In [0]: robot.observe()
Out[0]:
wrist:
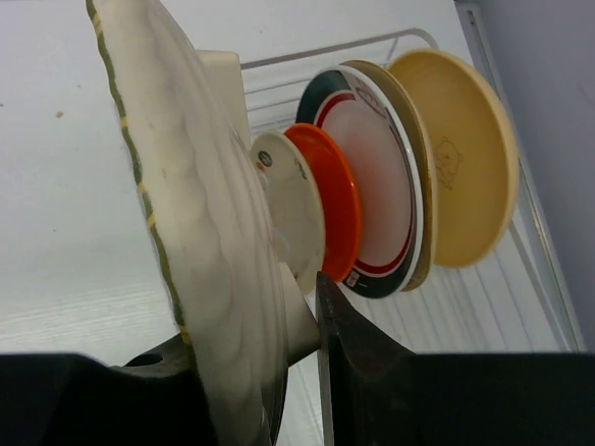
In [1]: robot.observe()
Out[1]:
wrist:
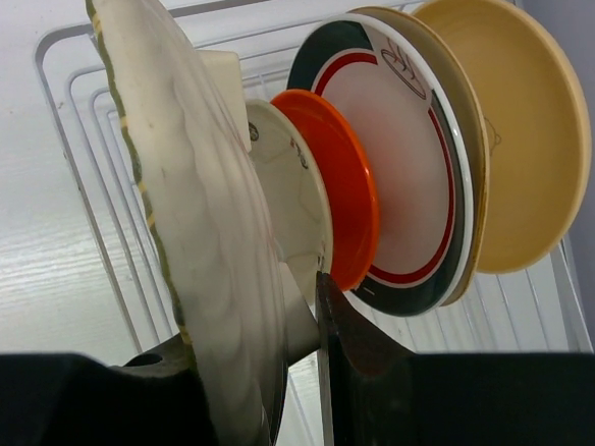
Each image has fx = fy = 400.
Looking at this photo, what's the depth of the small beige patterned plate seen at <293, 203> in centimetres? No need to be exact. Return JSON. {"estimate_cm": 25}
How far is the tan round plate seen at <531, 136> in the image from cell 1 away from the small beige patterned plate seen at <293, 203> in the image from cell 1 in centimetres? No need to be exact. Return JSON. {"estimate_cm": 14}
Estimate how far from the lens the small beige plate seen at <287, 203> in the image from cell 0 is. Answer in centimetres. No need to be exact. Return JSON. {"estimate_cm": 35}
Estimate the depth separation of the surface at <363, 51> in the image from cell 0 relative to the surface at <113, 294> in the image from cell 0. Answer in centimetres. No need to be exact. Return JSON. {"estimate_cm": 12}
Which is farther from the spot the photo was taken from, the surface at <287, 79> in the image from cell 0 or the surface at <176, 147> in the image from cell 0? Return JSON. {"estimate": "surface at <287, 79> in the image from cell 0"}
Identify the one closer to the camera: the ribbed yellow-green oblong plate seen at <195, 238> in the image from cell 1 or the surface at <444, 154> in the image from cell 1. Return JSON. {"estimate": "ribbed yellow-green oblong plate seen at <195, 238> in the image from cell 1"}
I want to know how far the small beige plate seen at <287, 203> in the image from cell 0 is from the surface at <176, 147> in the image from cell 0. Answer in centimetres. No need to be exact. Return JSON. {"estimate_cm": 28}
